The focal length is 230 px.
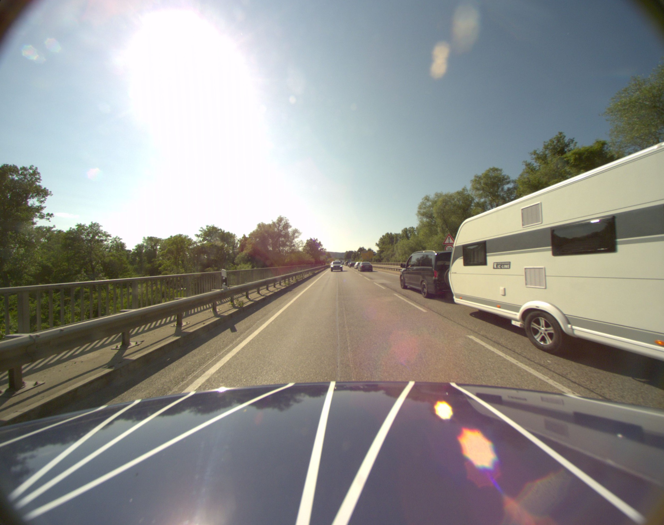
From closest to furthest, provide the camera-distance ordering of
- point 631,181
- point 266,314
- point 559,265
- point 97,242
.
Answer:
1. point 631,181
2. point 559,265
3. point 266,314
4. point 97,242

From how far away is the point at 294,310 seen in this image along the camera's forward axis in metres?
8.15

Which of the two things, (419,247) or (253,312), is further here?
(419,247)

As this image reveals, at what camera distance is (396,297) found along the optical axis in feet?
32.9

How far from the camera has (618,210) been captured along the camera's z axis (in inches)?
102

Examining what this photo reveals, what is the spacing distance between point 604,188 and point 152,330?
6771mm

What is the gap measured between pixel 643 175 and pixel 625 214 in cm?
39

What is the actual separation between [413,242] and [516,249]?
39.9 meters

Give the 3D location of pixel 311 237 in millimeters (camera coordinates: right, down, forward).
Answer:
(-7204, -9199, 77739)

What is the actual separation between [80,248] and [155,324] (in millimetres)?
92500

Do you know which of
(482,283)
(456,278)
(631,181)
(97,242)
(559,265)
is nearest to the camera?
(631,181)

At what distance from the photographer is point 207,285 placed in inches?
331

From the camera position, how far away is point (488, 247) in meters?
4.84

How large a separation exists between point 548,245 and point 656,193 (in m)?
1.27

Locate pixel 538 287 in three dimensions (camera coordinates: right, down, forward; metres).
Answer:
(3.24, 0.35, 3.69)

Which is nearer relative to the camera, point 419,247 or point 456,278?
point 456,278

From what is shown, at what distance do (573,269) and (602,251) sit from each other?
39 centimetres

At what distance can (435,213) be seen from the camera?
34.6 meters

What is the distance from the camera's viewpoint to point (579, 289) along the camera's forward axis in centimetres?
306

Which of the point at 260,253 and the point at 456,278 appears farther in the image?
the point at 260,253

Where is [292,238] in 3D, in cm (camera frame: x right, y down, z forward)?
(-944, -605, 5370)

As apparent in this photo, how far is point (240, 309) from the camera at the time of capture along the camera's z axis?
24.5ft

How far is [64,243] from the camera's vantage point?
6913cm
